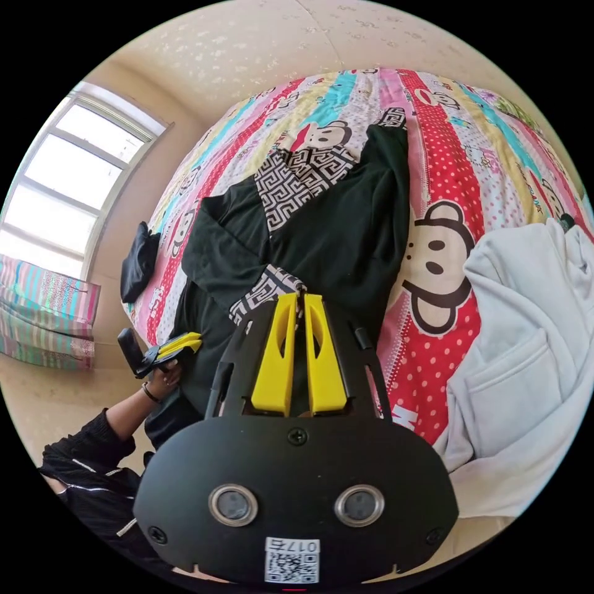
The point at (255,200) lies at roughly 33.9 cm from the camera.
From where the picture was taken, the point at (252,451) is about 4.0 cm away.
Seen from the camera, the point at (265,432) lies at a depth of 4.5 cm.
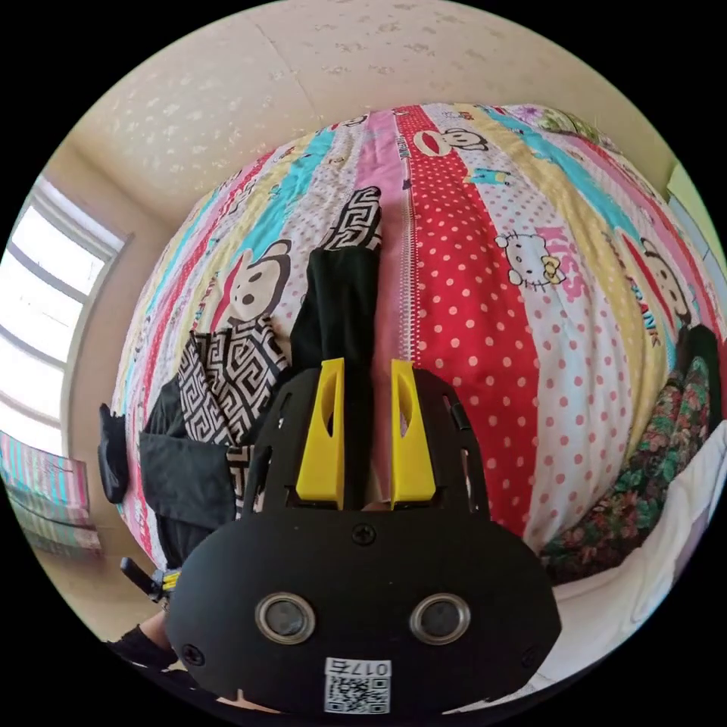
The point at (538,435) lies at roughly 12.9 cm from the camera.
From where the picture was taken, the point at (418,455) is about 7.0 cm away.
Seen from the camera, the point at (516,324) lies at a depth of 15.2 cm.
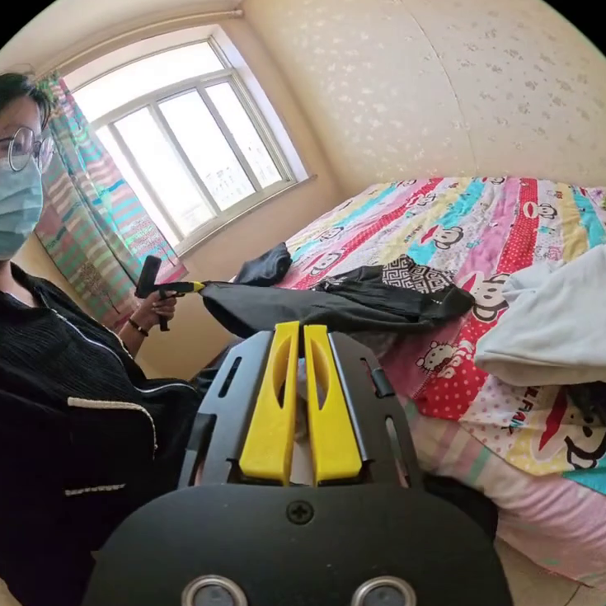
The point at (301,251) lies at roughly 128.7 cm from the camera.
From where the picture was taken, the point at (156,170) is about 150.6 cm away.
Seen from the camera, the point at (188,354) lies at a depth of 175.3 cm.
